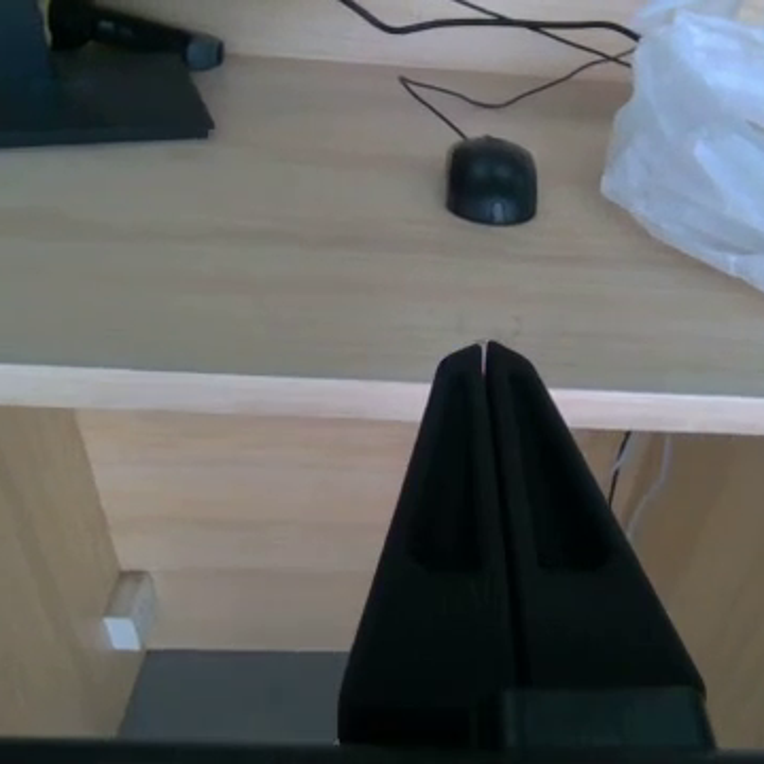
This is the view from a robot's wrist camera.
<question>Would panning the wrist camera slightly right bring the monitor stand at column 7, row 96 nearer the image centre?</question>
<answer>no</answer>
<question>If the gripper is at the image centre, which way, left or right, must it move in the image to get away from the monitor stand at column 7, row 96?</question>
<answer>right</answer>
